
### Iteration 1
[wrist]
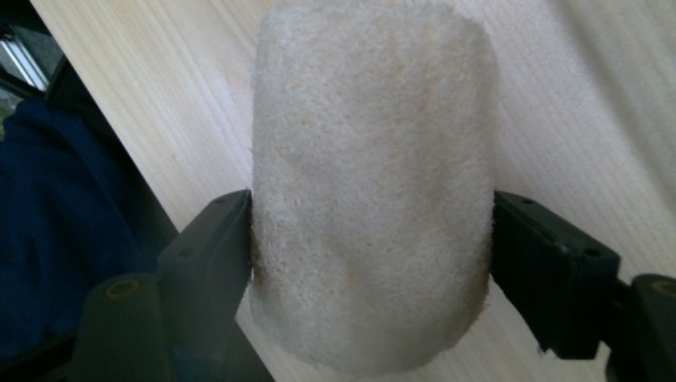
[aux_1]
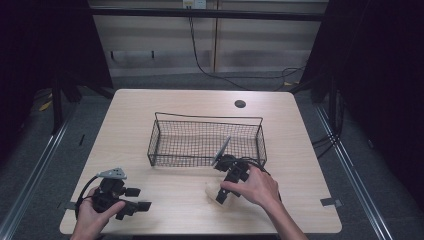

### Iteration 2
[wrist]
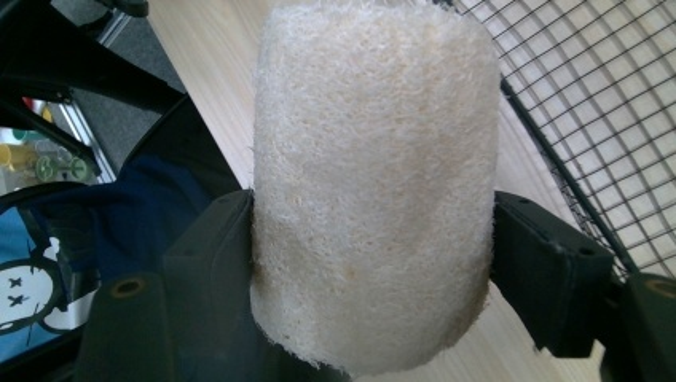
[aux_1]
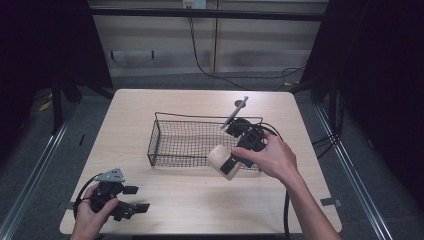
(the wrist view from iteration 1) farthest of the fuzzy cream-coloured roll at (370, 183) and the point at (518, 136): point at (518, 136)
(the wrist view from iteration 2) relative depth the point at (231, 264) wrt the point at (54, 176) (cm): -118
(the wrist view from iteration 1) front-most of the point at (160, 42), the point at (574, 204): point at (574, 204)
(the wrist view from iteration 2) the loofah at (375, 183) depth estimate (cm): 7
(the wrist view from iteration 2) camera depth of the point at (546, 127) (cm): 22
